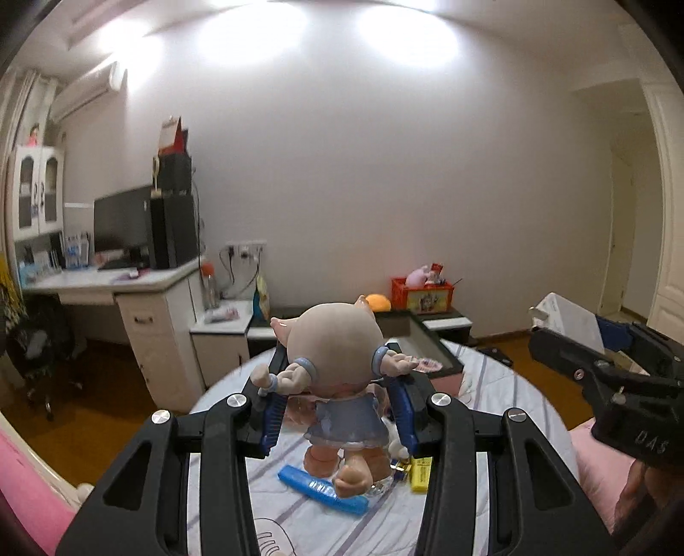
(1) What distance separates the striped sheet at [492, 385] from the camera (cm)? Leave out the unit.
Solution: 37
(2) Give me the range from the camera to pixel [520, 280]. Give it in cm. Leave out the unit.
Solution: 171
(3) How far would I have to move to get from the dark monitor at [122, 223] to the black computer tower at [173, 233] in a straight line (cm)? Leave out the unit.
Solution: 50
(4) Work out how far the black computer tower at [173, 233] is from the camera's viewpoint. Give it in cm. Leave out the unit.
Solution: 110
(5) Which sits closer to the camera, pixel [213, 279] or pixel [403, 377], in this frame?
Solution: pixel [403, 377]
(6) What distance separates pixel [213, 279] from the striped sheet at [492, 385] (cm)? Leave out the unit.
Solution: 141
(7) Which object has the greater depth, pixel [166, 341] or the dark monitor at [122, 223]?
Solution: dark monitor at [122, 223]
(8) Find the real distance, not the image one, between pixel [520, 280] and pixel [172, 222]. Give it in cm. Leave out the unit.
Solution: 235
